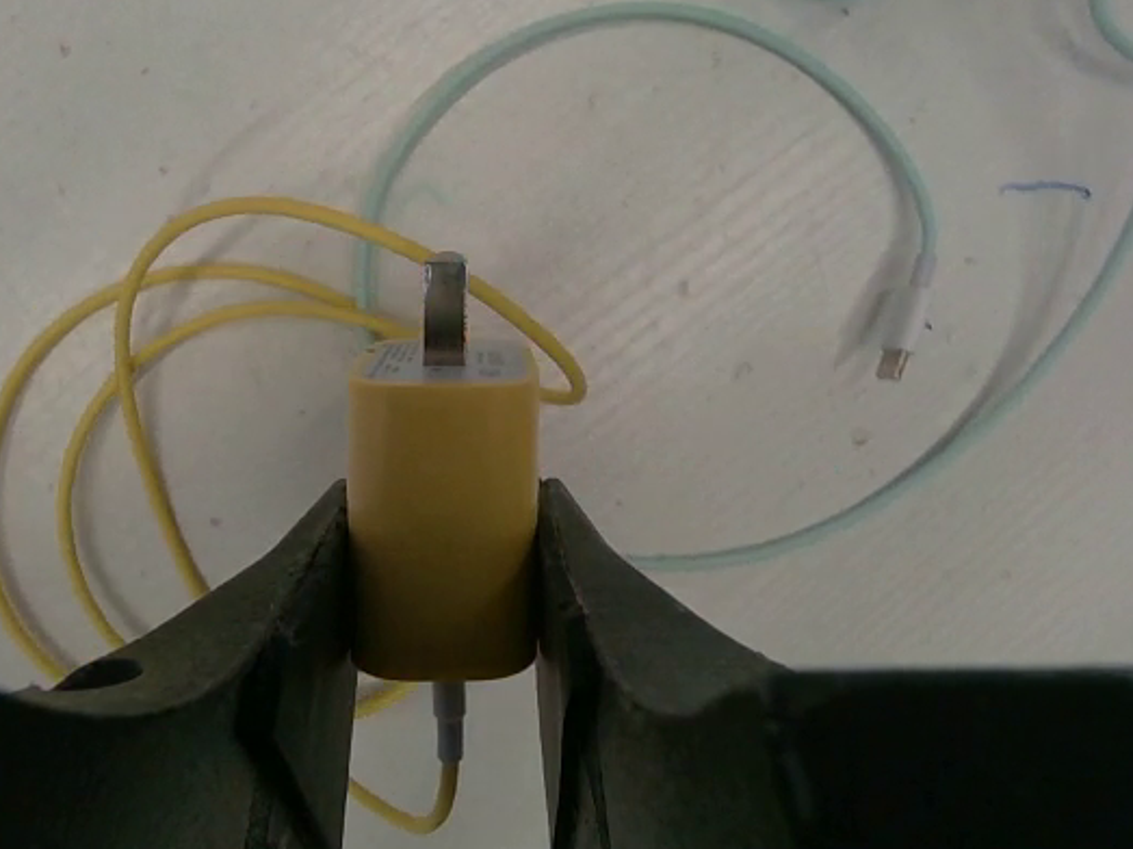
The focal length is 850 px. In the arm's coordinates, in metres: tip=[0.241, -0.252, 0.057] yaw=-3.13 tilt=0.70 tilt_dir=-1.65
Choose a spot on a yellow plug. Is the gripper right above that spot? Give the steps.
Yellow plug: at (440, 408)
Spot straight below the gripper: (454, 490)
Error right in the picture ≈ -0.003 m
Error up in the picture ≈ 0.022 m
Picture right, in the arm's axes = (cos(yaw), sin(yaw)) = (cos(-3.13), sin(-3.13)) = (-1.000, -0.012)
Picture up, in the arm's axes = (-sin(yaw), cos(yaw)) = (0.012, -1.000)
Move = error right × picture right + error up × picture up = -0.003 × (-1.000, -0.012) + 0.022 × (0.012, -1.000) = (0.003, -0.022) m
New position = tip + move = (0.241, -0.252) + (0.003, -0.022) = (0.244, -0.274) m
Distance to move = √(0.003² + (-0.022)²) = 0.022 m
Lined up (within 0.02 m)? 0.022 ≥ 0.02, so no
